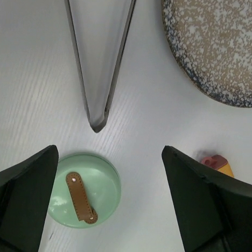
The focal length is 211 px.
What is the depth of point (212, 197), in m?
0.081
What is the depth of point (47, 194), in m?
0.128
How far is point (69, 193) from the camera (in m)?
0.271
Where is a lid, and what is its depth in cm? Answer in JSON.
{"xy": [84, 188], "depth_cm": 26.6}
